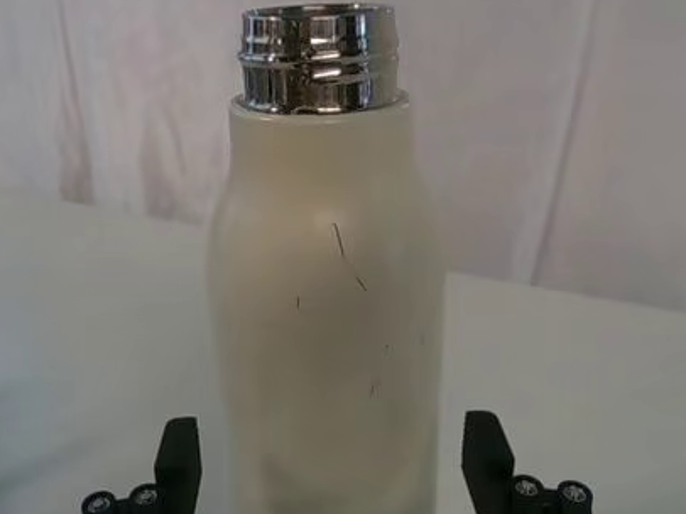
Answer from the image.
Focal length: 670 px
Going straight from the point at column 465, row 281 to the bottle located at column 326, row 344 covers 38 centimeters.
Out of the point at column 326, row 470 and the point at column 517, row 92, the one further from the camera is the point at column 517, row 92.
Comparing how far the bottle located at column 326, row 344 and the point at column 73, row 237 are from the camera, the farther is the point at column 73, row 237.
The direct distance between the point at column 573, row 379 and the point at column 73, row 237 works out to 45 centimeters.
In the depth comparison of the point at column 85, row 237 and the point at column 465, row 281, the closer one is the point at column 465, row 281.
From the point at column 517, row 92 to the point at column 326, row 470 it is 40 centimeters.
